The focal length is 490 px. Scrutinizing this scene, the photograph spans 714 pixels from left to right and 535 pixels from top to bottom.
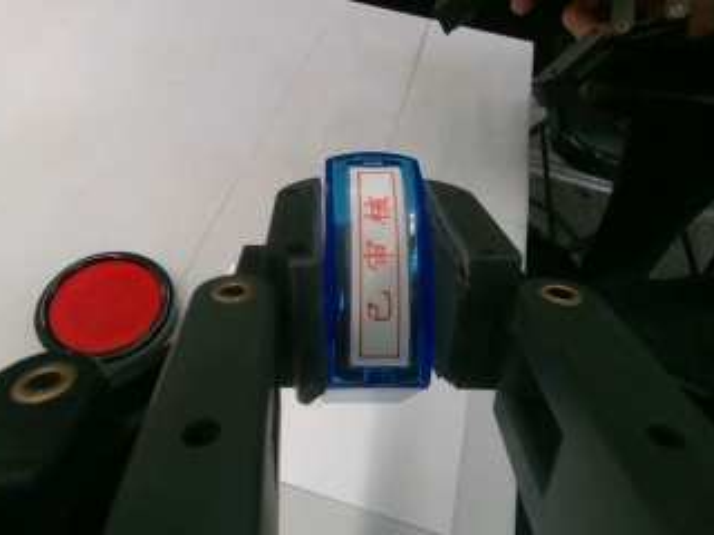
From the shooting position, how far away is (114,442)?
0.064 meters

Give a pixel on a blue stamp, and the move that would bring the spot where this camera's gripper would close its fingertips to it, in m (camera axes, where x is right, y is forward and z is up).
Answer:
[378, 286], offset (0.004, -0.017, -0.008)

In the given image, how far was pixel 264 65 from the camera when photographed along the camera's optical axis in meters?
0.404

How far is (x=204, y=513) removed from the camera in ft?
0.147

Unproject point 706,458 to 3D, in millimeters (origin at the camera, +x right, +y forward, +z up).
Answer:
(37, 52, -20)

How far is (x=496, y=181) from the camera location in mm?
362

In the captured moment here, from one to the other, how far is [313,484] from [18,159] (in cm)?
28.0

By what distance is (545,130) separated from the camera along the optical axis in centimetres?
91.6

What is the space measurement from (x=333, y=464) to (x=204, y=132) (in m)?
0.247

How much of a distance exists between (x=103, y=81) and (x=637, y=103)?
1.276 feet

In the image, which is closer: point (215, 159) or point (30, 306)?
point (30, 306)

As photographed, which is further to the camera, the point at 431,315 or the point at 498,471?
the point at 498,471

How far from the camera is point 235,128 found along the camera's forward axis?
355 mm

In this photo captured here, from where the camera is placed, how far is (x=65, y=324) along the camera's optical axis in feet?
0.777

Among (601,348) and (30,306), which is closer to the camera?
(601,348)

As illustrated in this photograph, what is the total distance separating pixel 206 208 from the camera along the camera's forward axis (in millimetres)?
308

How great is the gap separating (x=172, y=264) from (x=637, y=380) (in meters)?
0.261

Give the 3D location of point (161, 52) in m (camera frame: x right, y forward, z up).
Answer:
(-0.163, 0.395, 0.179)
